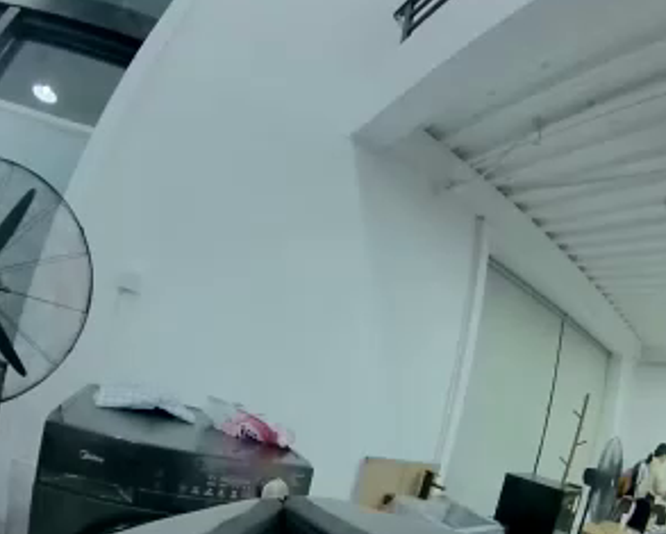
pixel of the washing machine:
x=155, y=478
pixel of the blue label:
Not in frame
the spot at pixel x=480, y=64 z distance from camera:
1.4 metres
